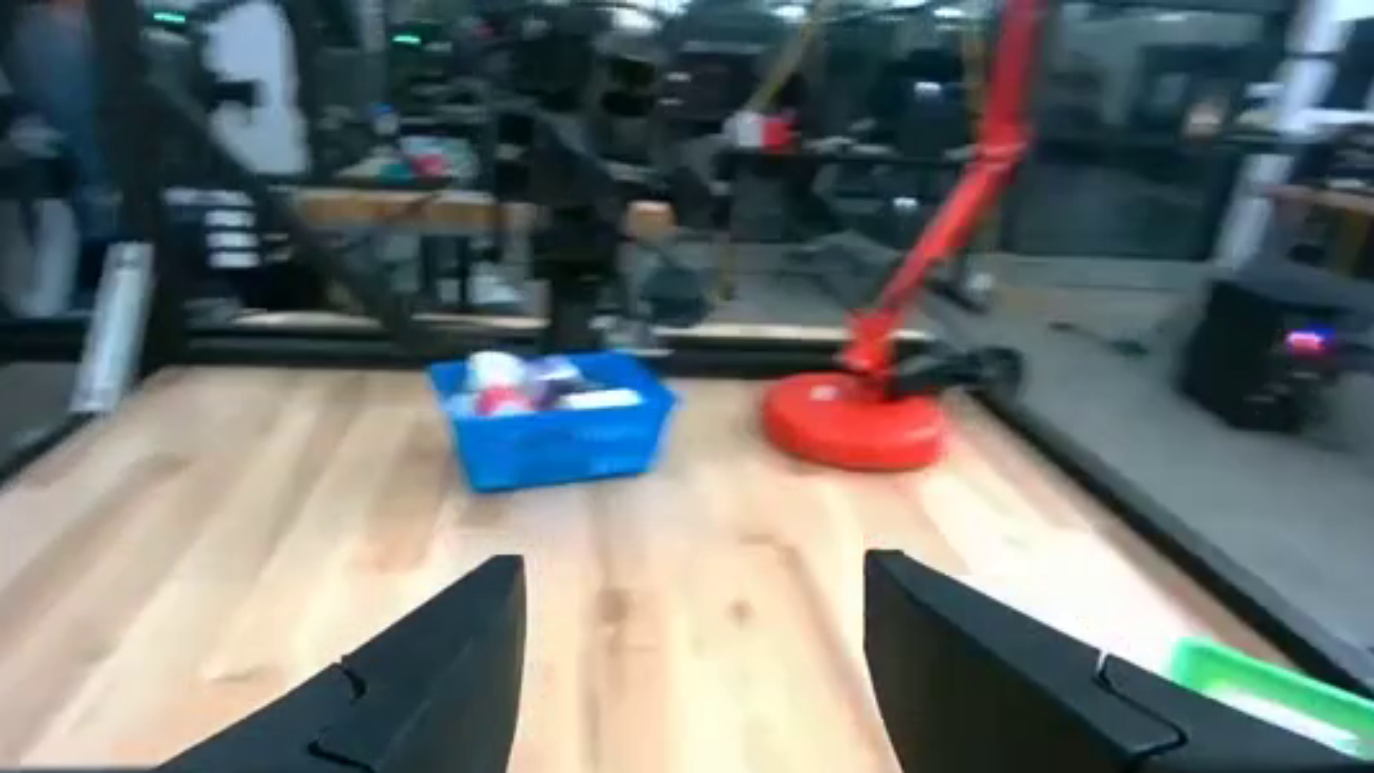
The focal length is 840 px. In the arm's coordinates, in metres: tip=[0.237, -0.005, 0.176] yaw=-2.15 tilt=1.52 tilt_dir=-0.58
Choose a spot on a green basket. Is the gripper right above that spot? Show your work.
Green basket: at (1323, 715)
Going straight down, the gripper lands: below the picture
Error right in the picture ≈ 0.255 m
Error up in the picture ≈ 0.156 m
Picture right, in the arm's axes = (cos(yaw), sin(yaw)) = (cos(-2.15), sin(-2.15)) = (-0.547, -0.837)
Picture up, in the arm's axes = (-sin(yaw), cos(yaw)) = (0.837, -0.547)
Move = error right × picture right + error up × picture up = 0.255 × (-0.547, -0.837) + 0.156 × (0.837, -0.547) = (-0.009, -0.299) m
Goal = tip + move = (0.237, -0.005) + (-0.009, -0.299) = (0.228, -0.304) m
Distance to move = √((-0.009)² + (-0.299)²) = 0.299 m
Lined up (within 0.02 m)? 0.299 ≥ 0.02, so no
